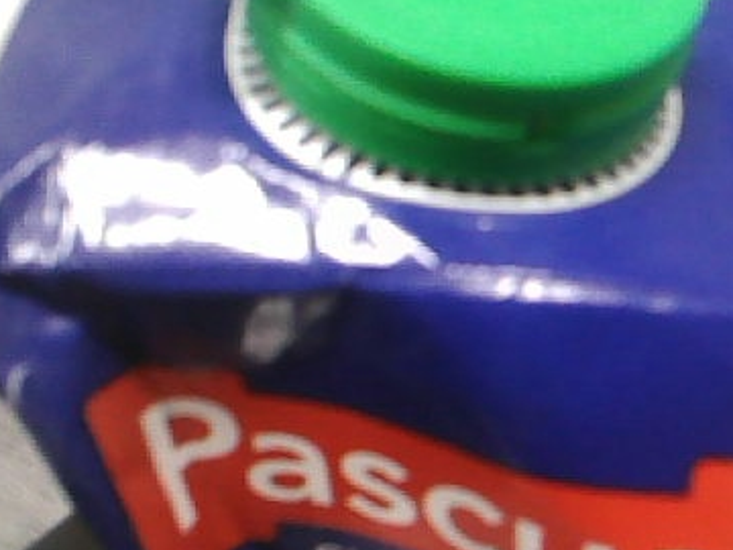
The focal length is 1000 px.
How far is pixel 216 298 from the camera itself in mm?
56

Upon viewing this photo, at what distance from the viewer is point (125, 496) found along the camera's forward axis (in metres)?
0.07

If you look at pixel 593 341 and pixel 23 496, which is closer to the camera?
pixel 593 341

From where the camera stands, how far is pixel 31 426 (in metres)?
0.06

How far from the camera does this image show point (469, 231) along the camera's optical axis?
2.15 inches

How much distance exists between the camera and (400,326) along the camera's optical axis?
0.180 ft

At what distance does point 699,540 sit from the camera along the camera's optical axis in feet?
0.20

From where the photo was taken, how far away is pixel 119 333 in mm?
59

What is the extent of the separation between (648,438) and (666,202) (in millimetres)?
14

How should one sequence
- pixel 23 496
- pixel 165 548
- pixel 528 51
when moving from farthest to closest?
pixel 23 496, pixel 165 548, pixel 528 51

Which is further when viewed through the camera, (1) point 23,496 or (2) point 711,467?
(1) point 23,496

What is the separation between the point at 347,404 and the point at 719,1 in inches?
1.43

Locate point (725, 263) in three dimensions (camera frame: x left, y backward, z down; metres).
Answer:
(-0.020, -0.053, -0.001)

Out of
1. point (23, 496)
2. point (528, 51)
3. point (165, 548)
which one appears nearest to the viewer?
point (528, 51)

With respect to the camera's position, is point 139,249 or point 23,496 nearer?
point 139,249

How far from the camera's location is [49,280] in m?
0.06

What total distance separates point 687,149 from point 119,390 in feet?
0.12

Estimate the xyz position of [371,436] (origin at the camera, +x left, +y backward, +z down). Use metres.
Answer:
(0.000, -0.062, 0.010)

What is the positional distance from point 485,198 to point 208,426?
23 millimetres

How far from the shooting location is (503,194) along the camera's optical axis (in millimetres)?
56

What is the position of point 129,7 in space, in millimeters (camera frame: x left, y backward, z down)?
(16, -68, -18)
